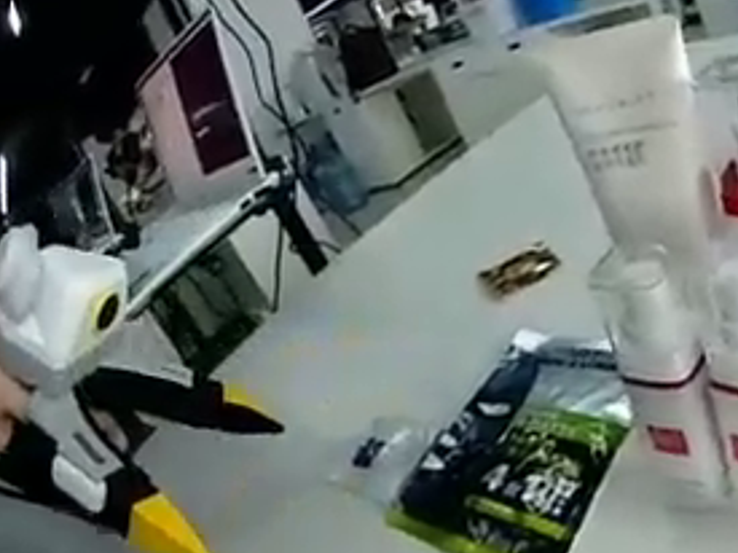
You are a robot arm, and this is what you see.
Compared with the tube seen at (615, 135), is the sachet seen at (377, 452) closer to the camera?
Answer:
no
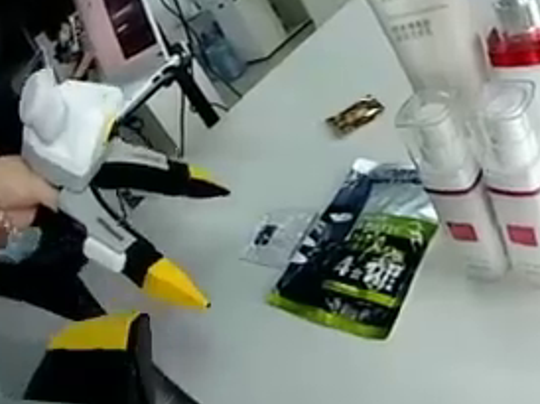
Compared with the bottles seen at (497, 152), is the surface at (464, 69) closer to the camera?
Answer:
no
